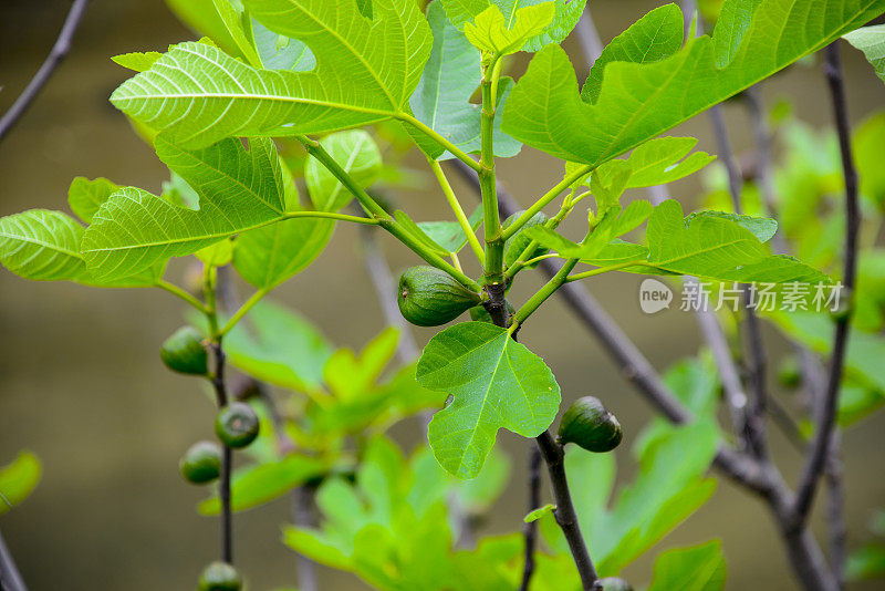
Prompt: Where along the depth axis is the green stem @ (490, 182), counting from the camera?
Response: about 0.456 m

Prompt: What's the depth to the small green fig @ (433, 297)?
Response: about 0.455 m

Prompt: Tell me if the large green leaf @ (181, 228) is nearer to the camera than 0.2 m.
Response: no

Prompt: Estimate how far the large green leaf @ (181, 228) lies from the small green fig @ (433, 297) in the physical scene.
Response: about 0.117 m

